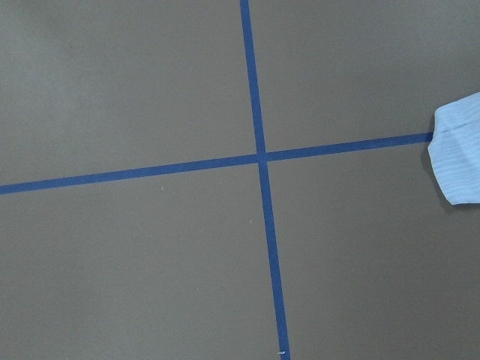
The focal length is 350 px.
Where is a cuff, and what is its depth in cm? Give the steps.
Pixel: (459, 149)
Endpoints: (453, 102), (453, 205)
Size in the image = 205 - 102 = 103 px
Actual size ≈ 11.0 cm
Distance from the camera = focal length · actual size / size in the image = 350 · 11.0 / 103 = 37.4 cm
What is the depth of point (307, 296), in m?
0.368
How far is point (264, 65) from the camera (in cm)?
39.5
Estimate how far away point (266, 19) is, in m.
0.400
